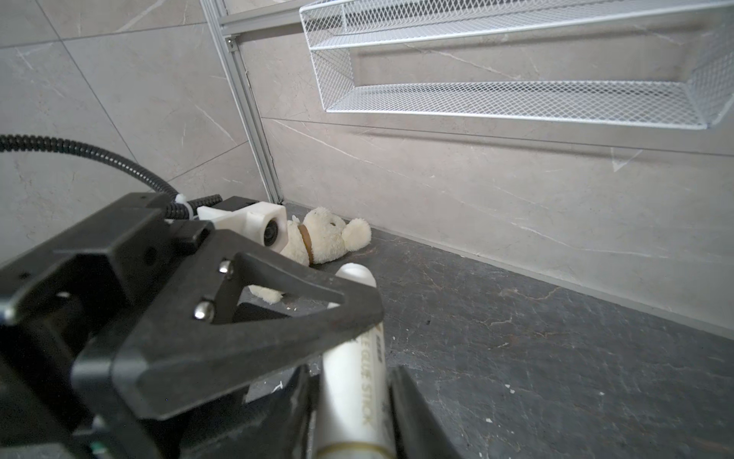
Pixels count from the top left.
Q1. Reading the image line by line, starting at the top like a page of text, which of the white teddy bear at (x=325, y=238) or the white glue stick at (x=351, y=396) comes earlier? Return JSON.
A1. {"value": "the white teddy bear"}

Q2. Scrolling through this picture from its lower end, which of the white teddy bear at (x=325, y=238) or the white glue stick at (x=351, y=396) do you come across first? Return JSON.
A2. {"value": "the white glue stick"}

Q3. Of the statements the white glue stick at (x=351, y=396) is nearer or the white teddy bear at (x=325, y=238) is nearer, regarding closeness to the lens, which one holds? Return JSON.
A3. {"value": "the white glue stick is nearer"}

